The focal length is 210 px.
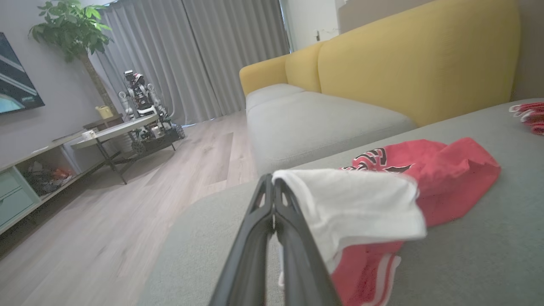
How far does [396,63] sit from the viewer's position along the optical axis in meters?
0.76

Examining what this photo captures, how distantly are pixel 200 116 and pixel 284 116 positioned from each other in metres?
2.97

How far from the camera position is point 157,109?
8.682 ft

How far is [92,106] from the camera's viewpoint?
2698mm

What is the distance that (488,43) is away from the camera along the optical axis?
57.0 centimetres

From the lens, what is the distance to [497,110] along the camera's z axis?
491 mm

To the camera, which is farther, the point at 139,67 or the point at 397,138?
the point at 139,67

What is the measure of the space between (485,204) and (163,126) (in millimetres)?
2888

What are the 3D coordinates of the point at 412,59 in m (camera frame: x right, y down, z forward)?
(0.487, -0.302, 0.686)

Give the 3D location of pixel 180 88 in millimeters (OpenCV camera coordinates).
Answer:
(-1485, -996, 3444)

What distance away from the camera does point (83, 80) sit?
2670mm

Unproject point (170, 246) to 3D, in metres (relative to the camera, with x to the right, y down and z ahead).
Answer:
(-0.192, 0.190, 0.395)

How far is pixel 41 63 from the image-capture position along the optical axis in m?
2.12

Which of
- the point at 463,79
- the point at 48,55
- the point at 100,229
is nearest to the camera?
the point at 463,79

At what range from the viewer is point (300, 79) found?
2107 mm

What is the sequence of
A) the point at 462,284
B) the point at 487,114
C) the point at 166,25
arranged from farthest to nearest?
the point at 166,25, the point at 487,114, the point at 462,284

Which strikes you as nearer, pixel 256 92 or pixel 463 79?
pixel 463 79

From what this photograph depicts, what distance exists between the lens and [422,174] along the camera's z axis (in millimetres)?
265

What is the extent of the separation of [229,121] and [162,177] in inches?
56.81

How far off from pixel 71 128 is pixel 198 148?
1.58 metres

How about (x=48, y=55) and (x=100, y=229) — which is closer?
(x=100, y=229)

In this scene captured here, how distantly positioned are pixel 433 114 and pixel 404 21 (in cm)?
34.8

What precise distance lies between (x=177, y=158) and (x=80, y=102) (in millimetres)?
1687
